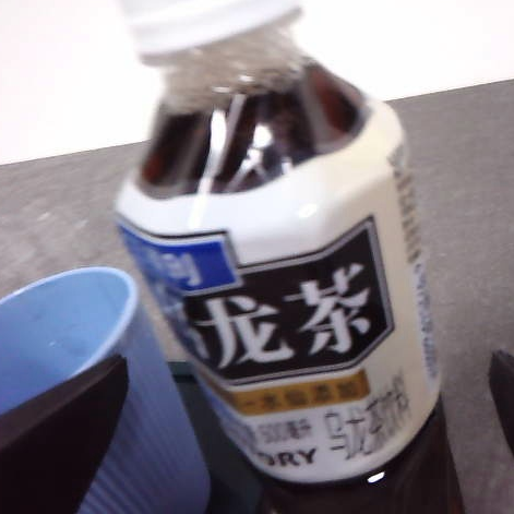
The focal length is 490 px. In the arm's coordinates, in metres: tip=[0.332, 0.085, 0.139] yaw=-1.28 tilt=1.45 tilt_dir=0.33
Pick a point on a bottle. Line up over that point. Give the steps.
Bottle: at (287, 286)
Going straight down, the gripper lands at: (311, 368)
Gap right in the image: about 0.007 m, after correcting for the viewing angle (in raw pixels, the point is left of the landing spot)
Gap up in the image: about -0.023 m, after correcting for the viewing angle (in raw pixels, the point is above the landing spot)
Image right, in the arm's axes = (cos(yaw), sin(yaw)) = (cos(-1.28), sin(-1.28)) = (0.287, -0.958)
Image up, in the arm's axes = (-sin(yaw), cos(yaw)) = (0.958, 0.287)
Move = gap right * image right + gap up * image up = 0.007 * (0.287, -0.958) + (-0.023) * (0.958, 0.287) = (-0.020, -0.013) m
Goal = tip + move = (0.332, 0.085) + (-0.020, -0.013) = (0.312, 0.072) m
Length of the move = sqrt((-0.020)^2 + (-0.013)^2) = 0.024 m
Lined up before moving (within 0.02 m)? 0.024 >= 0.02, so no
